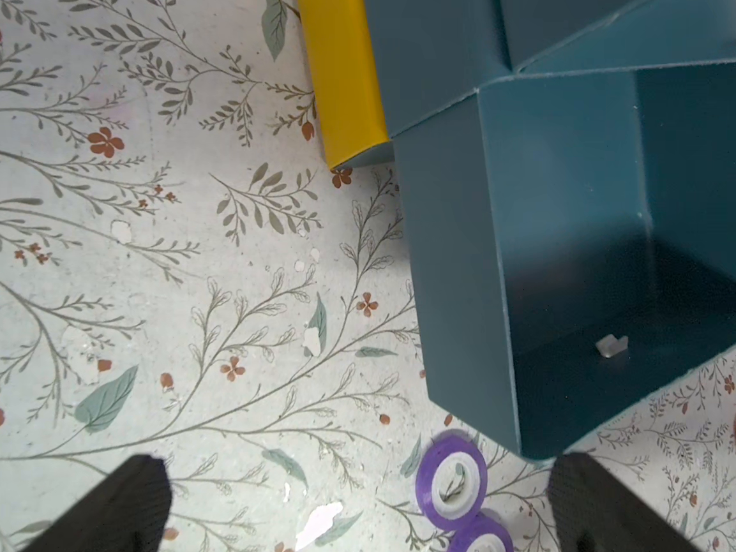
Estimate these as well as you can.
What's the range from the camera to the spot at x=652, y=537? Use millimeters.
Maybe 77 mm.

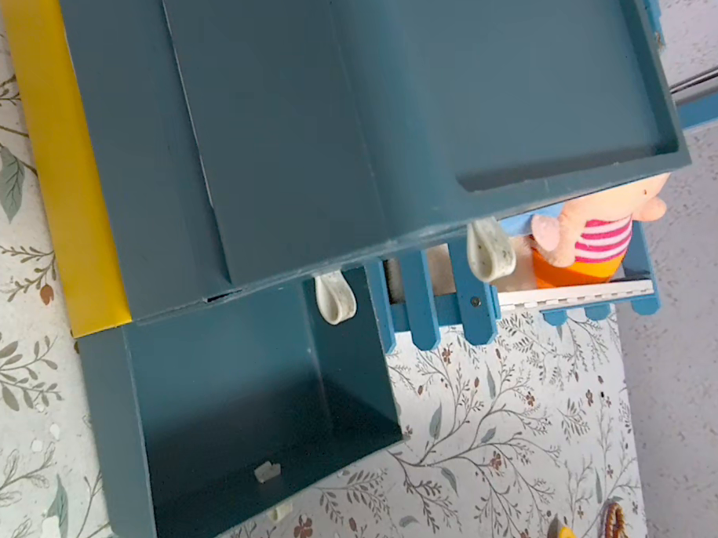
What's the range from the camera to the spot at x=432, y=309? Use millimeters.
Maybe 422 mm.

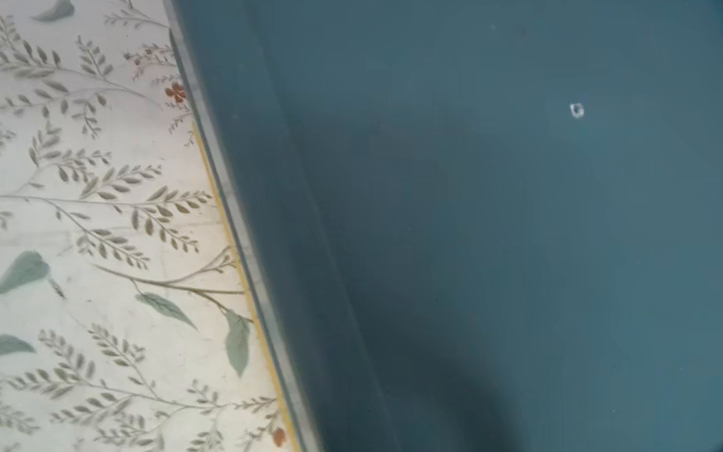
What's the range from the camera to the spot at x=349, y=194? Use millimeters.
Maybe 104 mm.

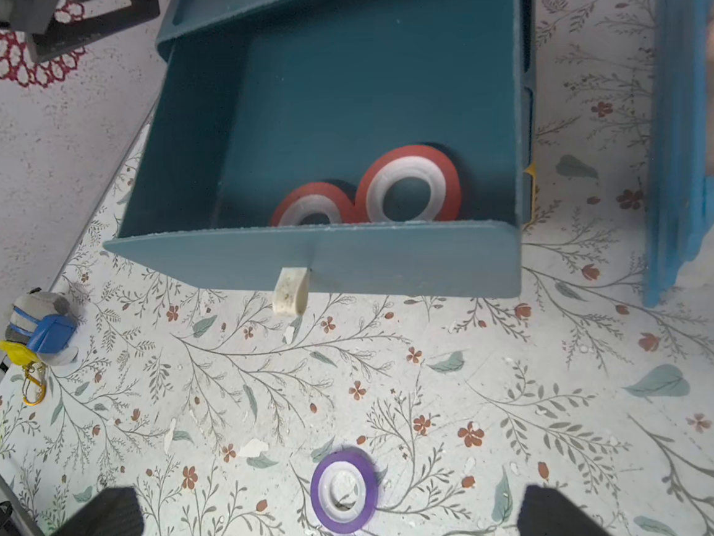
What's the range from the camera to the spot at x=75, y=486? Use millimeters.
Maybe 419 mm.

